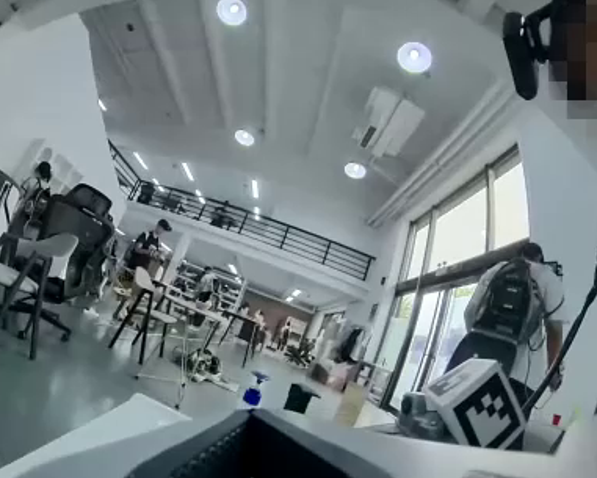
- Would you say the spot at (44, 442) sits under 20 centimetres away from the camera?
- No
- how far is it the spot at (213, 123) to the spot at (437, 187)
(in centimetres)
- Around 588 centimetres
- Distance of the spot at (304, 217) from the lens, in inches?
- Around 262 inches
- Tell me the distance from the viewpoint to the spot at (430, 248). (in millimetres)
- Around 4867 millimetres
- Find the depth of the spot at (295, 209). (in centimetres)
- Around 665 centimetres
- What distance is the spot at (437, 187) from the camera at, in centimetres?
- Around 478 centimetres
